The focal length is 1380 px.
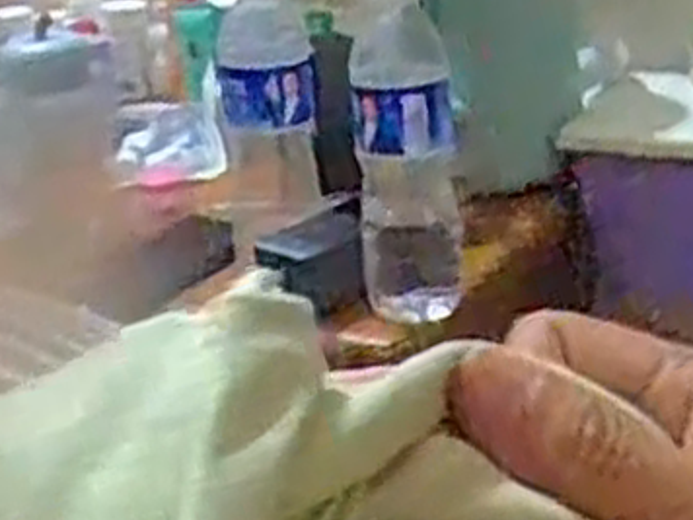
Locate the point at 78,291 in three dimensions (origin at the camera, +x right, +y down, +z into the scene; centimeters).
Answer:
(-20.5, 2.4, 106.0)

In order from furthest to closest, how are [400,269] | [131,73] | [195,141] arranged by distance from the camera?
[131,73], [195,141], [400,269]

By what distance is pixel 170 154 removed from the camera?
1.152 metres

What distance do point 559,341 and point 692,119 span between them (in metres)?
0.803

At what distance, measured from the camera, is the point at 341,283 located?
87.4 centimetres

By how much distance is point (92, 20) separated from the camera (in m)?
1.297

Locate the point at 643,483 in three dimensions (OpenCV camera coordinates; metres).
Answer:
(0.056, 0.042, 0.257)

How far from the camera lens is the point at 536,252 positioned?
39.22 inches

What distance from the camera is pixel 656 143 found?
1061 millimetres

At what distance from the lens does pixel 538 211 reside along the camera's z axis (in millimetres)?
1008

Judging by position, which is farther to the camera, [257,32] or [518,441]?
[257,32]

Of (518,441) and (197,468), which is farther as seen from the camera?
(518,441)

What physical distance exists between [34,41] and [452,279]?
0.342 meters

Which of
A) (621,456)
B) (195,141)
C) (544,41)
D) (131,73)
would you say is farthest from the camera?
(131,73)

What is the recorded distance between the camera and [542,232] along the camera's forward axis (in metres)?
1.001

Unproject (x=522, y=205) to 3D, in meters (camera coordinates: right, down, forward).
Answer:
(0.129, -0.040, 1.010)

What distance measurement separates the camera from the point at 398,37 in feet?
2.698

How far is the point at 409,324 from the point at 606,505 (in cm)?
61.4

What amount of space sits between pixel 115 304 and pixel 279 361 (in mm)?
876

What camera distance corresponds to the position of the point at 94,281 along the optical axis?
41.84 inches

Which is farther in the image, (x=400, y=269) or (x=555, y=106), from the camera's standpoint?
(x=555, y=106)

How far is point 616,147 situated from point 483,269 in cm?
18.1

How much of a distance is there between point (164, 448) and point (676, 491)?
0.112 metres
